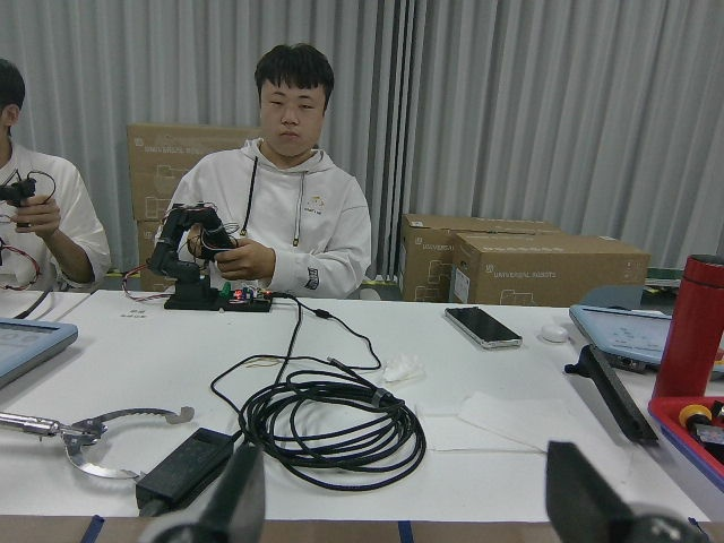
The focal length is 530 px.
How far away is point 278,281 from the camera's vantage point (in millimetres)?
1265

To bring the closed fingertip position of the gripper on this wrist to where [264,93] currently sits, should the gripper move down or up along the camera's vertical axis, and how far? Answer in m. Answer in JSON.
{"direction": "up", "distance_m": 0.503}

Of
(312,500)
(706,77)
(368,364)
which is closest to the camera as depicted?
(312,500)

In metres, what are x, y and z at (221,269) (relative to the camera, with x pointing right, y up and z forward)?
(-0.319, 0.004, 1.171)

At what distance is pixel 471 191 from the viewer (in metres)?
3.293

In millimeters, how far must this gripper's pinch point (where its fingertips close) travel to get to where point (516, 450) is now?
535

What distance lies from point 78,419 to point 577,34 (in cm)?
328.1

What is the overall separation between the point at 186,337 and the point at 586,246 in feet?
7.767

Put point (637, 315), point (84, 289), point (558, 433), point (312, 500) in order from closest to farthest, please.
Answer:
point (312, 500) → point (558, 433) → point (637, 315) → point (84, 289)

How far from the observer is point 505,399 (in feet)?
2.455

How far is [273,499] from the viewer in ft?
1.776

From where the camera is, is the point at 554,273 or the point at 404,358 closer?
the point at 404,358

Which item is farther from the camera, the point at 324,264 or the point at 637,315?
the point at 324,264

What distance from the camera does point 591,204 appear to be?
132.39 inches

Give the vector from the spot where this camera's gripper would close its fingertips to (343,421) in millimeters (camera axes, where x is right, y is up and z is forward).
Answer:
(-39, -134, 512)

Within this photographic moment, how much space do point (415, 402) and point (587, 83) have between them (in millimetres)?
3023

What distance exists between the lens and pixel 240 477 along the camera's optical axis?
0.128 meters

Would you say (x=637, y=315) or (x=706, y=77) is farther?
(x=706, y=77)

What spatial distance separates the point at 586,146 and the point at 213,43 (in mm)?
2296

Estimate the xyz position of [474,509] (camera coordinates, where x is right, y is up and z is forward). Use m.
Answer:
(0.114, -0.247, 0.545)

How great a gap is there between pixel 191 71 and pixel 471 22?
5.287 feet

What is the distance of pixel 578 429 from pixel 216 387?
0.493m

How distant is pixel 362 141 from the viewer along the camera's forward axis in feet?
10.370

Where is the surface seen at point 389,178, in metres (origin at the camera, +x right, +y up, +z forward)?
(0.155, 0.572, 3.221)

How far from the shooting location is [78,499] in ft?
1.719

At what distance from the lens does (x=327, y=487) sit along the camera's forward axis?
55.7 cm

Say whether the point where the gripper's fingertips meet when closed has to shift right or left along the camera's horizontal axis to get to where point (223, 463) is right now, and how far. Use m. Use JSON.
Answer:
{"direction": "left", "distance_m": 0.164}
